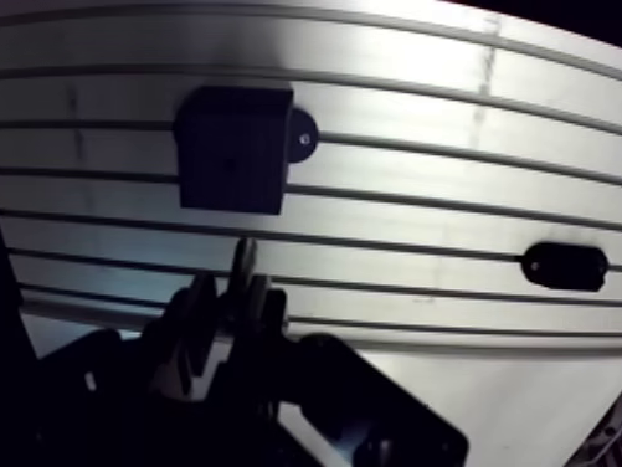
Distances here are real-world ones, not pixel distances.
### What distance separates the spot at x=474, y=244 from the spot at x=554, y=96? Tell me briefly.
approx 15.8 cm

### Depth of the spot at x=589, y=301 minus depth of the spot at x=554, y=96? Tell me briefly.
By about 12.0 cm.

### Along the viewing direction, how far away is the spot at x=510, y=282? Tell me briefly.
45.5 cm or so.

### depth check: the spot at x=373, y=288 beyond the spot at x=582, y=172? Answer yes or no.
Yes

